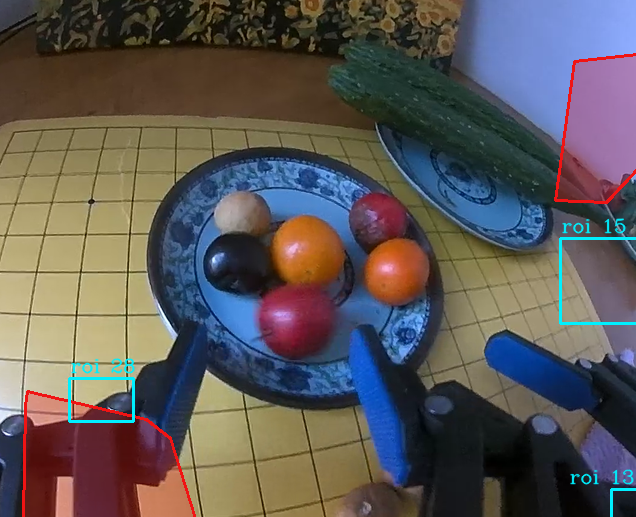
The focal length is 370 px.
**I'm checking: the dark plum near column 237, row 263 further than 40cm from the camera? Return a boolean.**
false

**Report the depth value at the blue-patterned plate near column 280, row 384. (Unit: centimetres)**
14.1

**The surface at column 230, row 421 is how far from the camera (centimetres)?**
13.5

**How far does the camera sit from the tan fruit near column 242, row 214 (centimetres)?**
16.2

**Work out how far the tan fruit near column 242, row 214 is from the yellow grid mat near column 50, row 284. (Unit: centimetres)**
9.7

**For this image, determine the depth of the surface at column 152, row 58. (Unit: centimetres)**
27.1

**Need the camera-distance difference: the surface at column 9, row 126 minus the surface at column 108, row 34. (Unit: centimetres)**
-7.7

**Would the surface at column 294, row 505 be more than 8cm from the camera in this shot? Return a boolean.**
true

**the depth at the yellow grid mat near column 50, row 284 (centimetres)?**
13.7

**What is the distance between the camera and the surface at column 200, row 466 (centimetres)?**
12.1

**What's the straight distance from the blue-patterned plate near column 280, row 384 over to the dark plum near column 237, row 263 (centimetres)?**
5.2

